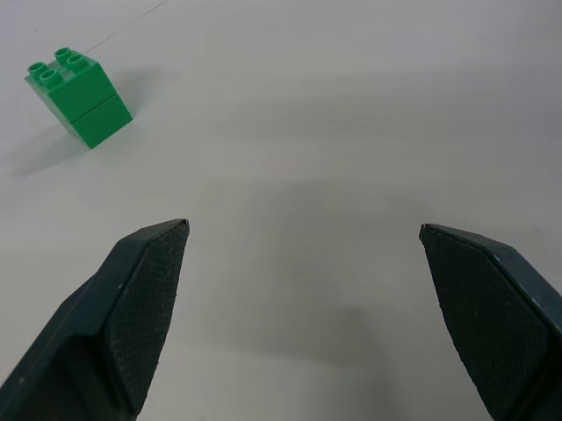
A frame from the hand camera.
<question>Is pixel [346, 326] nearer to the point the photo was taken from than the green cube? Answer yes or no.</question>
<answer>Yes</answer>
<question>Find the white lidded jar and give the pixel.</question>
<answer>Can't see any white lidded jar</answer>
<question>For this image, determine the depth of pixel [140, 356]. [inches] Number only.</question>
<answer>2.7</answer>
